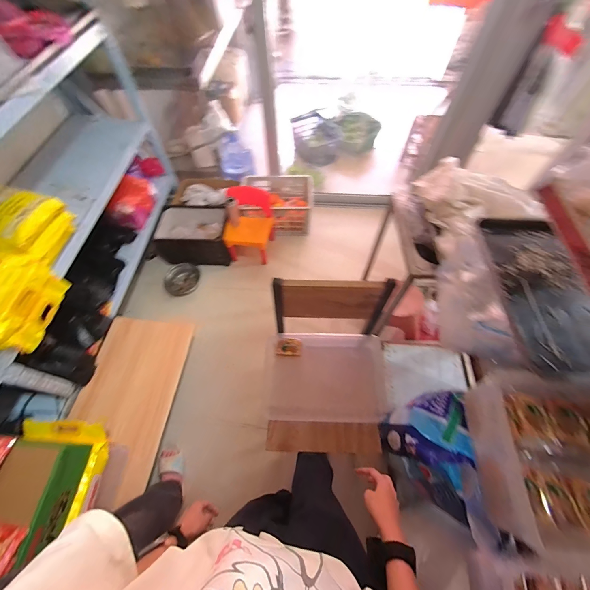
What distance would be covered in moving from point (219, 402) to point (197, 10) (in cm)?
214.8

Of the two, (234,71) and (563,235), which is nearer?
(563,235)

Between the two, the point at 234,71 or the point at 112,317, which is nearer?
the point at 112,317

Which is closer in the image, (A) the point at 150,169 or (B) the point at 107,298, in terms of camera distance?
(B) the point at 107,298

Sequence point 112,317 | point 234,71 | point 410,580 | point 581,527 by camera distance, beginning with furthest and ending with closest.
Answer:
point 234,71, point 112,317, point 581,527, point 410,580

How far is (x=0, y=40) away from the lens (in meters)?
0.874

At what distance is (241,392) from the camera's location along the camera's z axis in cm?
141.1

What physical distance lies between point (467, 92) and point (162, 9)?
1.545 m

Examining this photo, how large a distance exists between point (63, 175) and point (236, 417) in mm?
1402

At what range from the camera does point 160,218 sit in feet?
5.407

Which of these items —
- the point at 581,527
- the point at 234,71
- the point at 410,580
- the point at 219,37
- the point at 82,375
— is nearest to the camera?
the point at 410,580

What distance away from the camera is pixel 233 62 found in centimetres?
206.4

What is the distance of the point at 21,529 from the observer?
26.11 inches

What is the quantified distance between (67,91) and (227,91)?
1.082 m

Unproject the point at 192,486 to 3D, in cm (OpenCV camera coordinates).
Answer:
(-45.3, 84.8, 120.6)

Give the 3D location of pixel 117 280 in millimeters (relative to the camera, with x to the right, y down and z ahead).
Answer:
(-900, -75, 1383)

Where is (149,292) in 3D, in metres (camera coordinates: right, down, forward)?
(-0.876, -0.016, 1.641)

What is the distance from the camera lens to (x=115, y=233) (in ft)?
4.676

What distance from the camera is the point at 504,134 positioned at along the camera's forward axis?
123.7 cm

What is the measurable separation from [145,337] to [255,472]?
30.99 inches

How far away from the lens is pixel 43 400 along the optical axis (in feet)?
3.678

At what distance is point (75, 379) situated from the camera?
44.79 inches

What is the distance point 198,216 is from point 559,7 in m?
1.807
